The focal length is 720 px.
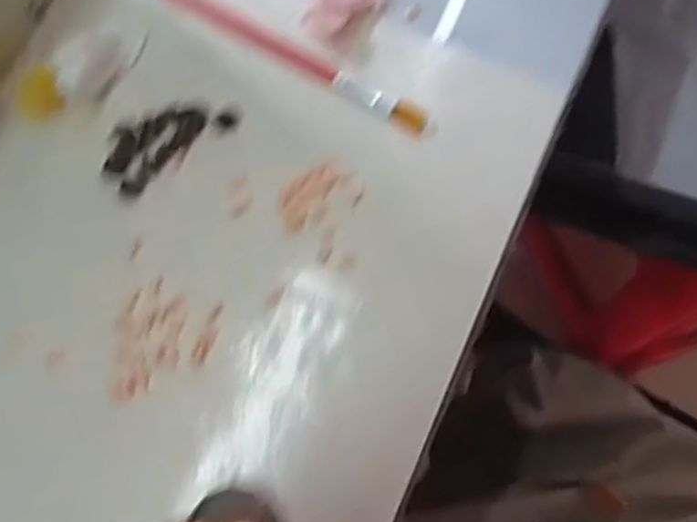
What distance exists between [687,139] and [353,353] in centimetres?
44.6

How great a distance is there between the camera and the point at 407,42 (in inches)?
12.96

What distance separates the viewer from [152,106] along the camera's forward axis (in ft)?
1.099

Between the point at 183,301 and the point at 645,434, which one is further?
the point at 645,434

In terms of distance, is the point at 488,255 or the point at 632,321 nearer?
the point at 488,255

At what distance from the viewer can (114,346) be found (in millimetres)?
313

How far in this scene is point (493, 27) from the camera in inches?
12.83

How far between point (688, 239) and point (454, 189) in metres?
0.312

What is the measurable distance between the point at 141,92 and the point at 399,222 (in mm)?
133

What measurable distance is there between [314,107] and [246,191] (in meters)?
0.049

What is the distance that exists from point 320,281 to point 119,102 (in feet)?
0.412

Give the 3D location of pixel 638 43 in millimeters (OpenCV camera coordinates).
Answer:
(260, -196, 605)

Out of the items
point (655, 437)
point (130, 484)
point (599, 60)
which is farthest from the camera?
point (599, 60)

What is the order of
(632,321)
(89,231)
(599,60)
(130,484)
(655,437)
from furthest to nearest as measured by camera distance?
(632,321) → (599,60) → (655,437) → (89,231) → (130,484)

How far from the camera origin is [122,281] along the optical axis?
1.049 ft

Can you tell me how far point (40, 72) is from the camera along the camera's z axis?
1.057 ft

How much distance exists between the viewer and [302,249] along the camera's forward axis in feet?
1.032

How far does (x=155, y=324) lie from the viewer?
31.3 cm

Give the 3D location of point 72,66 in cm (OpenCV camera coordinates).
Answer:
(-11.8, -8.6, 32.3)

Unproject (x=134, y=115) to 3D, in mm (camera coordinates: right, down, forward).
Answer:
(-95, -67, 334)

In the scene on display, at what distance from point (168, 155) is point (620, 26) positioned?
1.490 feet

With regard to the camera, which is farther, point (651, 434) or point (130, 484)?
point (651, 434)

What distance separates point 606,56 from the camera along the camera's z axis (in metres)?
0.603
